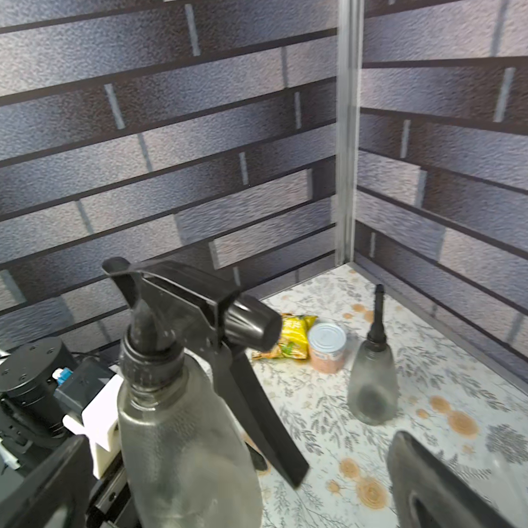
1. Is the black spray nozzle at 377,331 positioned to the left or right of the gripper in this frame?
right
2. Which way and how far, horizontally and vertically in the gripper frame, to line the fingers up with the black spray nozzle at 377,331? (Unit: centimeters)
right 20.7 / down 20.4
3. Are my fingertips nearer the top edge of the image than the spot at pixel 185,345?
no
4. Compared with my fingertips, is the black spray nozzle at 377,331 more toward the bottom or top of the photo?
top
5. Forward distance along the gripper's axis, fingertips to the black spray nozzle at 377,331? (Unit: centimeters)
33.0
